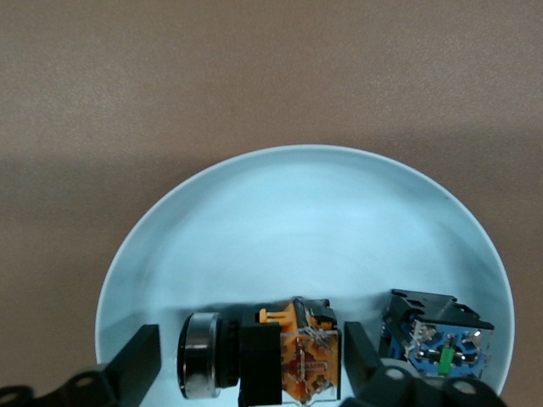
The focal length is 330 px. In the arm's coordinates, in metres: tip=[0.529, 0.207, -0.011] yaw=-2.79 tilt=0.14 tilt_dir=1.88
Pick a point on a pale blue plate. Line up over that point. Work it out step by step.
Pale blue plate: pixel (288, 220)
Spot straight below the gripper: (253, 331)
Offset right in the picture ≈ 0.017 m
Offset up in the picture ≈ 0.058 m
Picture right, in the arm's axes = (cos(yaw), sin(yaw)) = (cos(-2.79), sin(-2.79)) = (-0.939, -0.344)
Picture up, in the arm's axes = (-sin(yaw), cos(yaw)) = (0.344, -0.939)
Move = offset right × picture right + offset up × picture up = 0.017 × (-0.939, -0.344) + 0.058 × (0.344, -0.939) = (0.004, -0.060) m
Target = tip + move = (0.529, 0.207) + (0.004, -0.060) = (0.533, 0.147) m
Distance to move = √(0.004² + (-0.060)²) = 0.060 m
Lined up before the move (within 0.02 m)? 0.060 ≥ 0.02, so no
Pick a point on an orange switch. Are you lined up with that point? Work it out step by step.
Orange switch: pixel (276, 356)
Spot straight below the gripper: (253, 331)
Offset right in the picture ≈ 0.011 m
Offset up in the picture ≈ 0.010 m, ignoring height (the point only appears below the landing spot because of the viewpoint)
Picture right, in the arm's axes = (cos(yaw), sin(yaw)) = (cos(-2.79), sin(-2.79)) = (-0.939, -0.344)
Picture up, in the arm's axes = (-sin(yaw), cos(yaw)) = (0.344, -0.939)
Move = offset right × picture right + offset up × picture up = 0.011 × (-0.939, -0.344) + 0.010 × (0.344, -0.939) = (-0.007, -0.013) m
Target = tip + move = (0.529, 0.207) + (-0.007, -0.013) = (0.522, 0.194) m
Distance to move = √((-0.007)² + (-0.013)²) = 0.015 m
Lined up (within 0.02 m)? 0.015 < 0.02, so yes
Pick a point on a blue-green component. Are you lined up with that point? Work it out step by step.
Blue-green component: pixel (441, 343)
Spot straight below the gripper: (253, 331)
Offset right in the picture ≈ 0.079 m
Offset up in the picture ≈ 0.012 m, ignoring height (the point only appears below the landing spot because of the viewpoint)
Picture right, in the arm's axes = (cos(yaw), sin(yaw)) = (cos(-2.79), sin(-2.79)) = (-0.939, -0.344)
Picture up, in the arm's axes = (-sin(yaw), cos(yaw)) = (0.344, -0.939)
Move = offset right × picture right + offset up × picture up = 0.079 × (-0.939, -0.344) + 0.012 × (0.344, -0.939) = (-0.070, -0.038) m
Target = tip + move = (0.529, 0.207) + (-0.070, -0.038) = (0.459, 0.169) m
Distance to move = √((-0.070)² + (-0.038)²) = 0.080 m
Lined up (within 0.02 m)? 0.080 ≥ 0.02, so no
